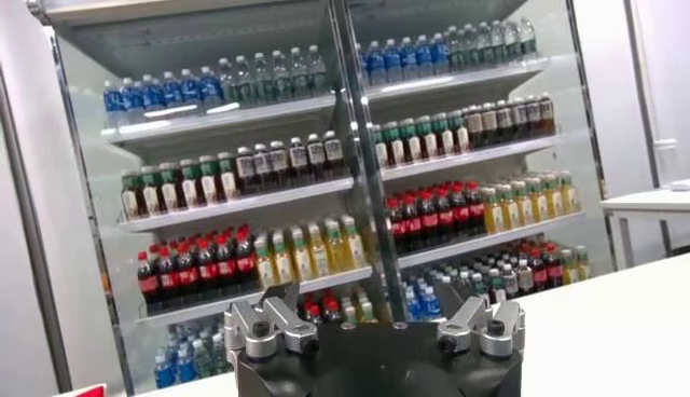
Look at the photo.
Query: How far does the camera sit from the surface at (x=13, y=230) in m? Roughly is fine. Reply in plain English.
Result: The camera is separated from the surface at (x=13, y=230) by 1.7 meters.
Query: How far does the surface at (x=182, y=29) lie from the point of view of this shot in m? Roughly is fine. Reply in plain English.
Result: Looking through the camera, the surface at (x=182, y=29) is about 1.3 meters away.
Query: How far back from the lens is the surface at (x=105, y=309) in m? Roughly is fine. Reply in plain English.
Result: The estimated depth of the surface at (x=105, y=309) from the camera is 1.9 meters.
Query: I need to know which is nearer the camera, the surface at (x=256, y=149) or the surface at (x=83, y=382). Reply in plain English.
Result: Checking the surface at (x=256, y=149) against the surface at (x=83, y=382), the one with less depth is the surface at (x=256, y=149).
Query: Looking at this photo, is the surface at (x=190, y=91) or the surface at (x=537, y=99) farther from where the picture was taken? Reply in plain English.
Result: Between the surface at (x=537, y=99) and the surface at (x=190, y=91), the one that lies farther from the camera is the surface at (x=537, y=99).
